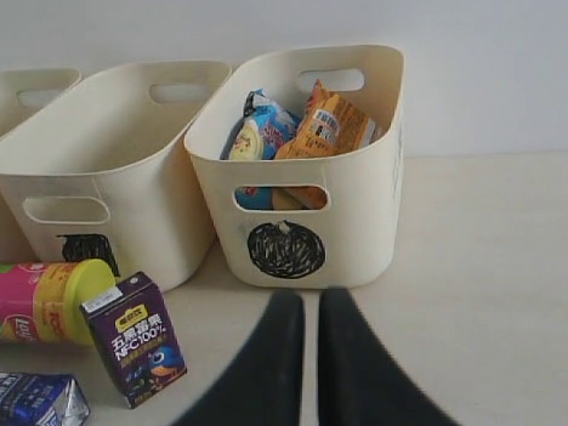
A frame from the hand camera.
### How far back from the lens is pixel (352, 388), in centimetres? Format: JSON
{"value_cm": 8.1}

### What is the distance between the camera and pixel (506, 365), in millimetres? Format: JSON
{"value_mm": 437}

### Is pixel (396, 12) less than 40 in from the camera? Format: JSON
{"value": true}

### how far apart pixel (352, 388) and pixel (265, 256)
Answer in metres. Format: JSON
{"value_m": 0.441}

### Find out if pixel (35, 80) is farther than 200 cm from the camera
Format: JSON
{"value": false}

